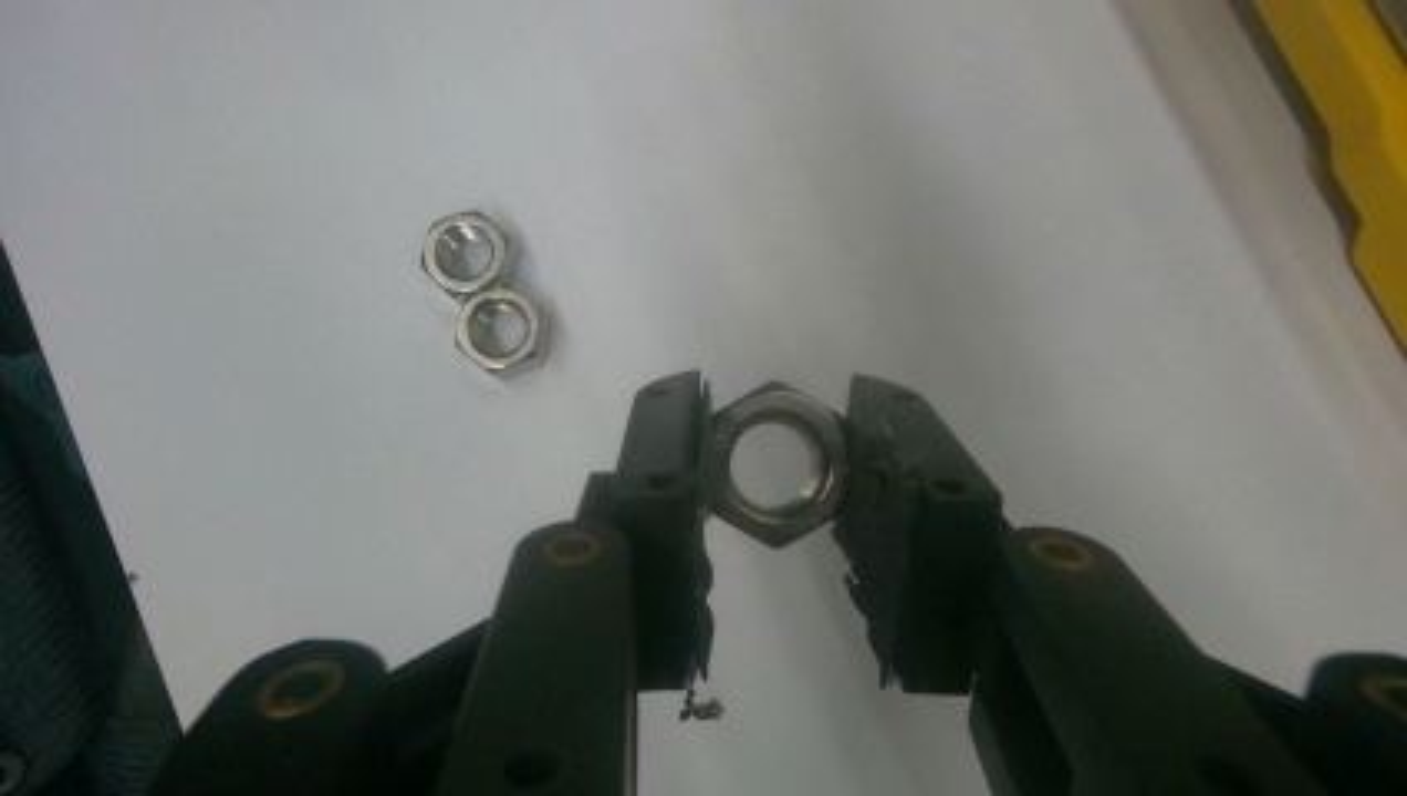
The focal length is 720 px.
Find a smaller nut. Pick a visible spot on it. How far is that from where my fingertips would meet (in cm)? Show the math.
Where the fingertips would meet: pixel (759, 438), depth ≈ 11.2 cm
Smaller nut: pixel (506, 356), depth ≈ 18.0 cm
Ahead = object depth - fingertip depth = 18.0 - 11.2 = 6.8 cm
Right of the fingertips ≈ -5.8 cm
Down from the fingertips ≈ -1.6 cm
Distance = sqrt(ahead^2 + right^2 + down^2) = sqrt(6.8^2 + (-5.8)^2 + (-1.6)^2) = 9.1 cm
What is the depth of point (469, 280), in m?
0.189
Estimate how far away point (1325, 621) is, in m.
0.187
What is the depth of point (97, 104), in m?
0.196
